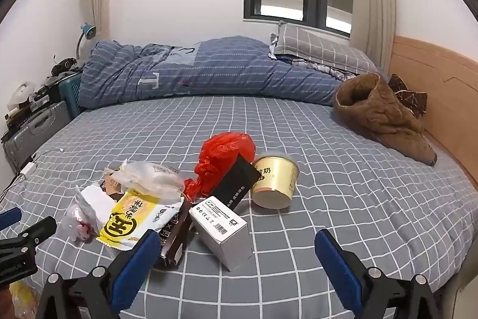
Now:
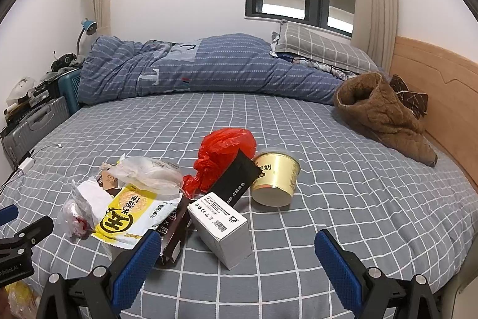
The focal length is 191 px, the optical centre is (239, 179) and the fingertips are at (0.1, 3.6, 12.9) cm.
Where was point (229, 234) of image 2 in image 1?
[229, 236]
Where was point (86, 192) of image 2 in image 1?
[90, 197]
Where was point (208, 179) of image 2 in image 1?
[208, 182]
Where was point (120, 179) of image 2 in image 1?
[123, 184]
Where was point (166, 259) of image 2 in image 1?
[168, 261]
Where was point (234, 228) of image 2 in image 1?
[235, 231]
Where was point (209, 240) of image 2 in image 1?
[211, 242]
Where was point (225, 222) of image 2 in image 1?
[225, 225]
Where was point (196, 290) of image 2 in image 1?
[198, 292]
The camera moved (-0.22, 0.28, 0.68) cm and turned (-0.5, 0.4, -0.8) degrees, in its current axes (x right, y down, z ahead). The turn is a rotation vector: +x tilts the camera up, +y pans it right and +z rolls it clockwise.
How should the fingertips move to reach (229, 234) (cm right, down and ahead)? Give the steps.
Same point in image 1: (229, 236)
Lens distortion: small
With the camera's turn undone = (229, 236) rotated by (0.5, -0.4, 0.8) degrees = (227, 234)
Disparity in x = 227 - 229 = -2 px, too small to triangulate
Estimated depth ≈ 18.7 cm
Right of the camera ≈ -1.1 cm
Down from the camera ≈ 5.5 cm
Offset = (right, down, depth) - fingertips = (-1.1, 5.5, 18.7) - (0.1, 3.6, 12.9) = (-1.2, 1.9, 5.8) cm
Between the fingers? no
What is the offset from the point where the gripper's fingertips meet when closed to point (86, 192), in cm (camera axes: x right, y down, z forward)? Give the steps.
Same point in image 1: (90, 197)
Lens distortion: too large to triangulate
Estimated depth ≈ 19.9 cm
Right of the camera ≈ -21.0 cm
Down from the camera ≈ 1.8 cm
Offset = (right, down, depth) - fingertips = (-21.0, 1.8, 19.9) - (0.1, 3.6, 12.9) = (-21.1, -1.8, 7.0) cm
Between the fingers? no
